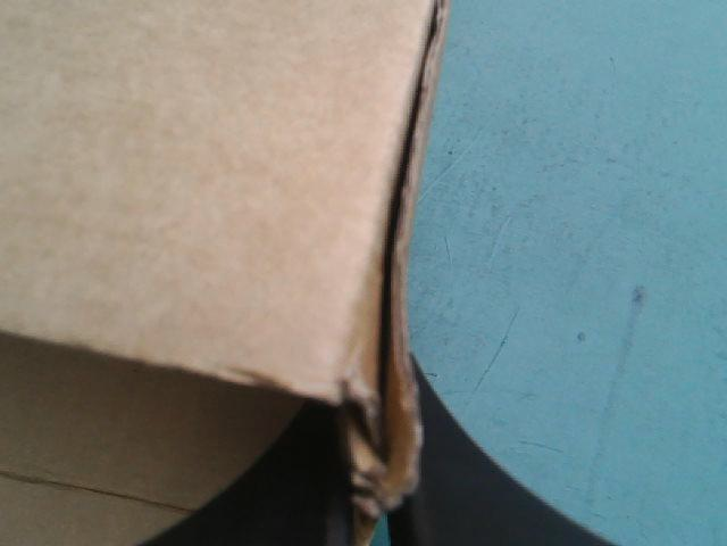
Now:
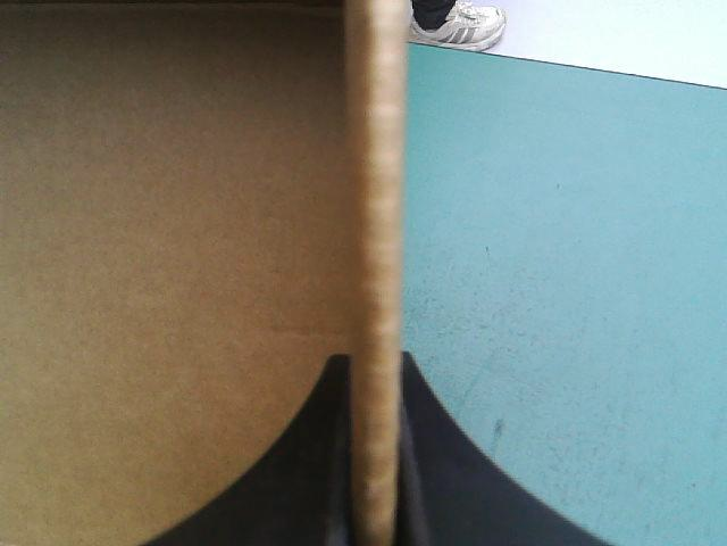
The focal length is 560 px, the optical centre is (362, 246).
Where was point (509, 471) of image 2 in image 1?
[656, 357]
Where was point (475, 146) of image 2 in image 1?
out of view
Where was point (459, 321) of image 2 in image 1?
[574, 150]
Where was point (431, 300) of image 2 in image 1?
[532, 121]
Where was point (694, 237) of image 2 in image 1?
out of view
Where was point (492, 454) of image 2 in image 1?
[630, 333]
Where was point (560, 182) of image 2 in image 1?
out of view
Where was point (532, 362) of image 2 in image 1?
[683, 211]
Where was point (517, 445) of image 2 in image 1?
[666, 322]
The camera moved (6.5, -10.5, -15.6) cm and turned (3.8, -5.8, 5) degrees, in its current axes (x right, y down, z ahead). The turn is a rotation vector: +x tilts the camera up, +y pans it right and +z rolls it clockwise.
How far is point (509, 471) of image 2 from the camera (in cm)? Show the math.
Match in image 1: (656, 357)
Lens distortion: small
With the camera's turn undone = (656, 357) rotated by (-3.8, 5.8, -5) degrees = (749, 374)
Parallax in x = 749 - 509 = 240 px
Pixels from centre = 749 - 362 = 387 px
Depth = (focal length · move right - pixels from centre · move ahead) / parallax = (560 · 6.5 - 387 · (-15.6)) / 240 = (3640 - (-6037.2)) / 240 = 9677.2 / 240 = 40.3 cm
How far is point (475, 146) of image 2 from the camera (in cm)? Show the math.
Match in image 1: out of view, so can't triangulate
Depth by eye ≈ 53.0 cm
